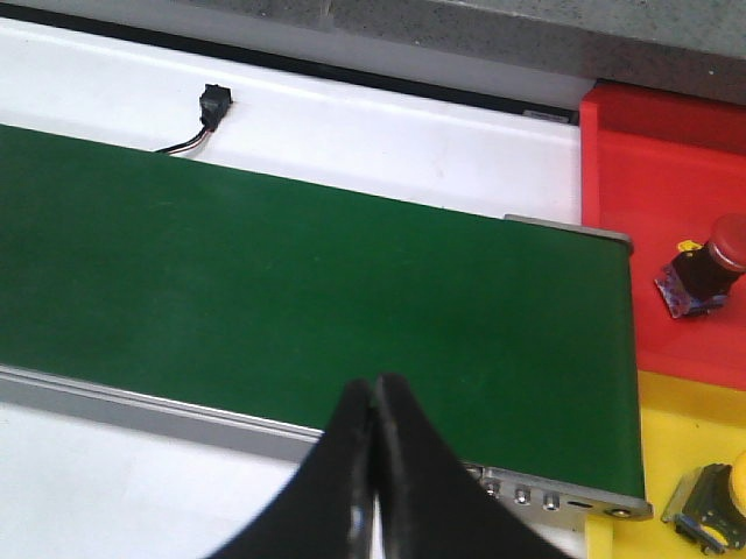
Input: Estimate the left/right move needed to align the gripper with the red button.
[A] right 209 mm
[B] left 209 mm
Output: A
Input: How much does the wrist need to advance for the fingertips to be even with the red button?
[A] 136 mm
[B] 234 mm
Output: B
Input: Would the yellow plastic tray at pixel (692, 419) remain out ahead of the end effector after it moves 300 mm forward?
[A] No
[B] Yes
Output: A
Input: State the lateral offset of the yellow plastic tray with respect to the gripper tips.
[A] left 196 mm
[B] right 196 mm
Output: B
